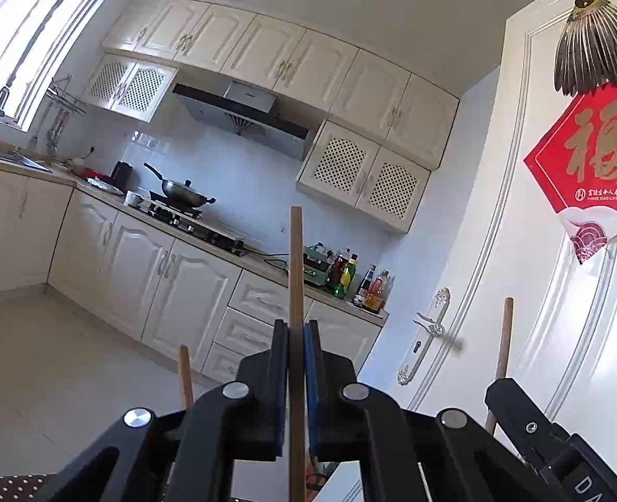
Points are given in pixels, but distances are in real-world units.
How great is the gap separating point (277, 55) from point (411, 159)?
3.474ft

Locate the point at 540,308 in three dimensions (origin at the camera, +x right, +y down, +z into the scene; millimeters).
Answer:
(389, 95, 424)

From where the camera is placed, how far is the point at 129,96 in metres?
1.76

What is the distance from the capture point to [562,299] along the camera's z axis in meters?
0.38

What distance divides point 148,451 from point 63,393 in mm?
1435

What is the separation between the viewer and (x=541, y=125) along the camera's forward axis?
0.54m

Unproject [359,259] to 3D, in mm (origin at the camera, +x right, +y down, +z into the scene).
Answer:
(343, 55, 2150)

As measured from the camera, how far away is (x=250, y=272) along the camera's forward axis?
1623mm

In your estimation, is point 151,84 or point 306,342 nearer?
point 306,342

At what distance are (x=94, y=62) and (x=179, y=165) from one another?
1.12m

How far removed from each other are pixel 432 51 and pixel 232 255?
165.5 cm

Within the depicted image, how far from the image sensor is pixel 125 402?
3.772 ft

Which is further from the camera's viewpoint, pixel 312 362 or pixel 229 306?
pixel 229 306

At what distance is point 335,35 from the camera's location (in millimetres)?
1717

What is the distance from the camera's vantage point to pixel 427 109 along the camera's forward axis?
1783mm

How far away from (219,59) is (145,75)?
58.0cm

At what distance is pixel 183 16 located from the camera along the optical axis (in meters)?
1.65

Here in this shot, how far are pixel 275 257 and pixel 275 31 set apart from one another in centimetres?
150.0

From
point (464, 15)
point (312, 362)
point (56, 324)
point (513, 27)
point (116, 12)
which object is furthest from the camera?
point (116, 12)

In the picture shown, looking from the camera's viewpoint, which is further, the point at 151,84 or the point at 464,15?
the point at 151,84

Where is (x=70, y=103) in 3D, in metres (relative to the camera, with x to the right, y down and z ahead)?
(-1.710, -1.074, 1.645)

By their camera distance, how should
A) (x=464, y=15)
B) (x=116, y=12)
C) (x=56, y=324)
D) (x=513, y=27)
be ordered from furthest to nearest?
(x=116, y=12) → (x=56, y=324) → (x=464, y=15) → (x=513, y=27)

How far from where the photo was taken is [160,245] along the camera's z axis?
158.8 cm
